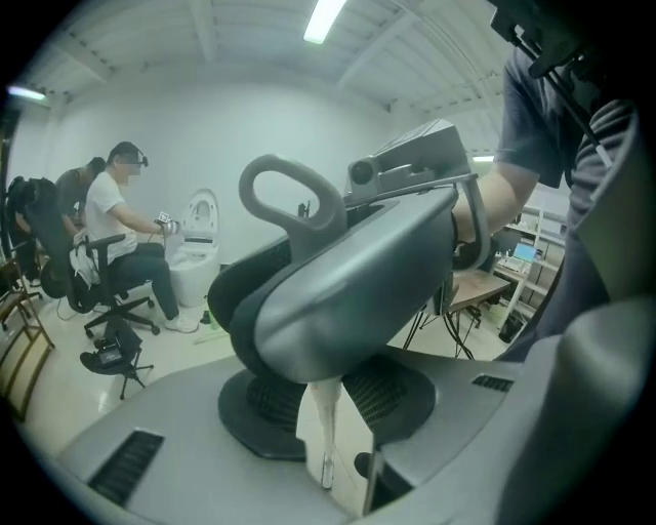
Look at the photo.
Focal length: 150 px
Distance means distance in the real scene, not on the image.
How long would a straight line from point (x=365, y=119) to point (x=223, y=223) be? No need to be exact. 239 cm
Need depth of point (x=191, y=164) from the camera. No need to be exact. 127 cm
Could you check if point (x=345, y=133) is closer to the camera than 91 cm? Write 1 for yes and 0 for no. 0
